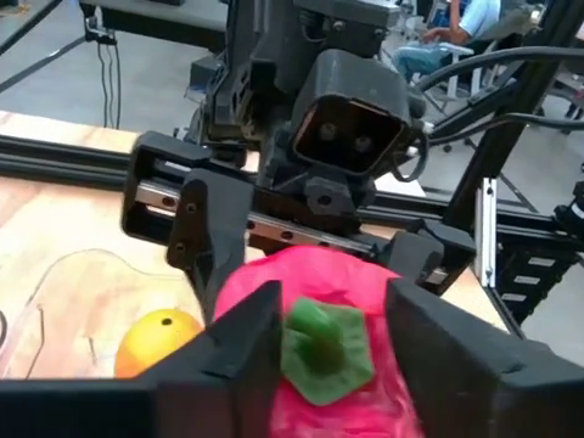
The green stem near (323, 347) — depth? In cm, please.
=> 9.7
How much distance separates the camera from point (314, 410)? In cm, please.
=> 9.4
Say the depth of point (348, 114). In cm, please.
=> 16.6
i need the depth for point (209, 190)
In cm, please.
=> 15.7
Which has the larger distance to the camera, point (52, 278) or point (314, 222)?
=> point (52, 278)
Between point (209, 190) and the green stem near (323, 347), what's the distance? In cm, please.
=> 8.4
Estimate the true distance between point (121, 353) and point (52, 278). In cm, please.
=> 16.9
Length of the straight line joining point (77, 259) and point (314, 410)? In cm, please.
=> 40.0
